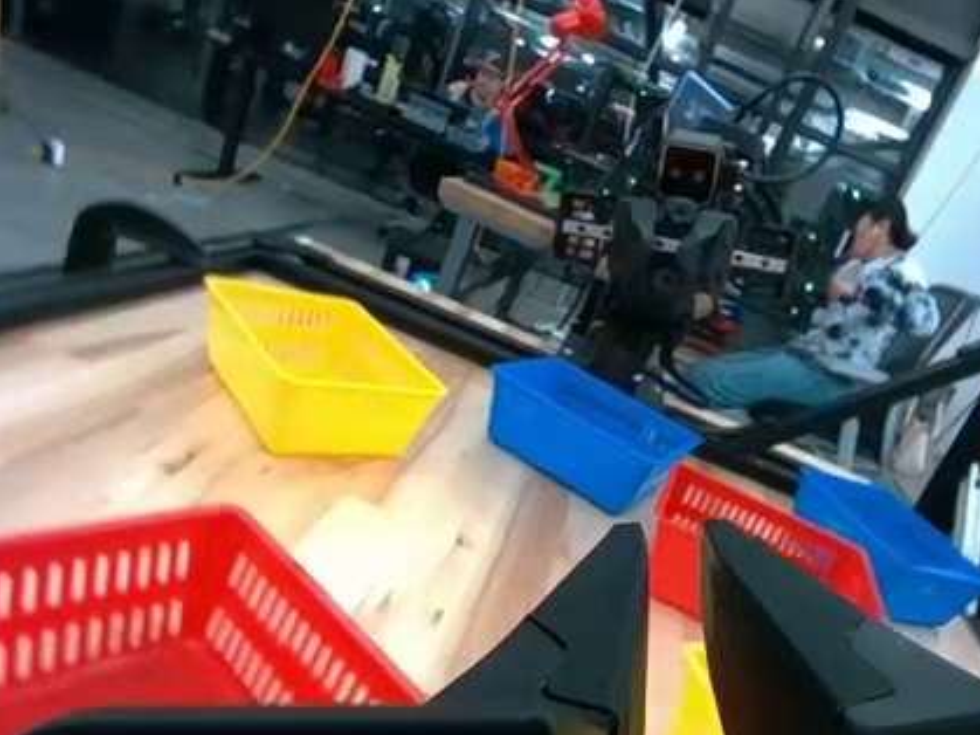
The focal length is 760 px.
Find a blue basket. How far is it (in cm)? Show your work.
Position in the image: (929, 579)
Edges: (800, 478), (960, 612)
Apparent size = sqrt((960 - 800)^2 + (612 - 478)^2) = 209 px
True size ≈ 17.7 cm
Depth = focal length * true size / apparent size = 760 * 17.7 / 209 = 64.4 cm
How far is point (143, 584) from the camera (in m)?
0.280
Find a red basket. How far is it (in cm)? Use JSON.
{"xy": [155, 612], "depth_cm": 28.6}
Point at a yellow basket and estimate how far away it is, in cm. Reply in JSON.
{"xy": [337, 394], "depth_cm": 44.5}
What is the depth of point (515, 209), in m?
1.995
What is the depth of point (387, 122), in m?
3.905
